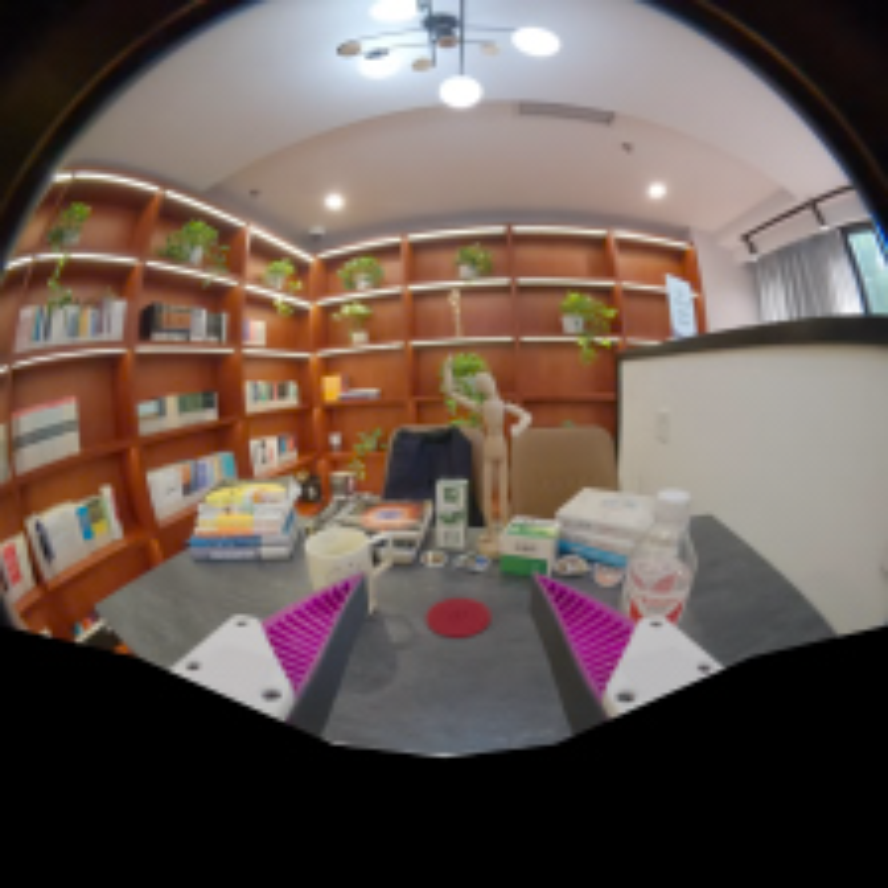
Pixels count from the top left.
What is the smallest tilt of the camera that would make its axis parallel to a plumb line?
About 79 deg
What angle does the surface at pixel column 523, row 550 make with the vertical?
About 2 deg
